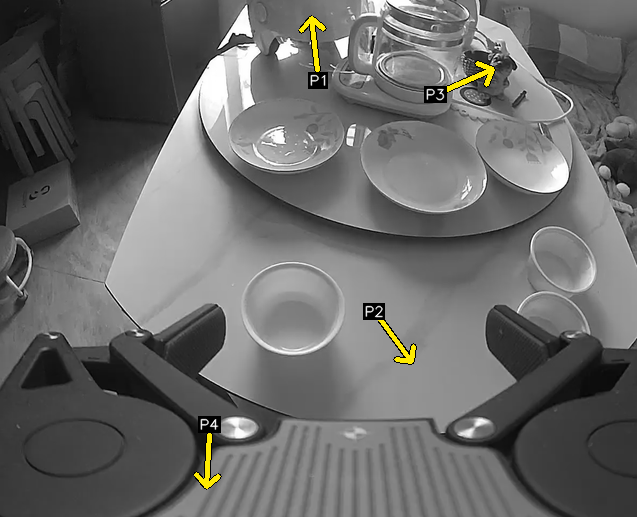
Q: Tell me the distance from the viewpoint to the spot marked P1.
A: about 27.0 inches
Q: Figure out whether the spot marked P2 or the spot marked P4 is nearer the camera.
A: the spot marked P4
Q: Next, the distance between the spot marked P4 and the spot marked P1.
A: about 31.7 inches
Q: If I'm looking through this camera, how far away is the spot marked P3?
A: about 28.1 inches
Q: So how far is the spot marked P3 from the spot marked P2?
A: about 24.2 inches
